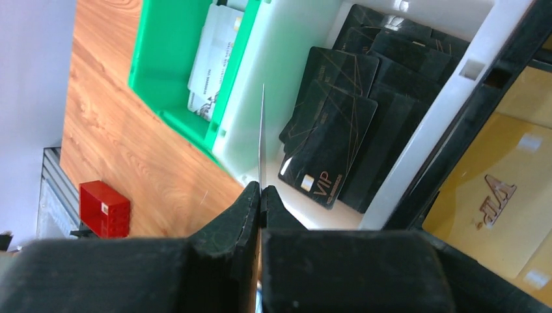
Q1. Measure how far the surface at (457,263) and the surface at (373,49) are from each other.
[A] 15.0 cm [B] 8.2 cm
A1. [A] 15.0 cm

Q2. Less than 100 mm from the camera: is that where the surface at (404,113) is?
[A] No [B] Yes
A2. [A] No

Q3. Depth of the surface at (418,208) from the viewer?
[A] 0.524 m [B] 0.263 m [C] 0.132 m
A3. [C] 0.132 m

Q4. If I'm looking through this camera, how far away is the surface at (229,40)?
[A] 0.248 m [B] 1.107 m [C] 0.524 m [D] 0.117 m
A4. [A] 0.248 m

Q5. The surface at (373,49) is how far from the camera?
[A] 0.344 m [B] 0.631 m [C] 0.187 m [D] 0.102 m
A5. [C] 0.187 m

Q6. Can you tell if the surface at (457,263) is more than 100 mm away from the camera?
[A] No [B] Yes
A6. [B] Yes

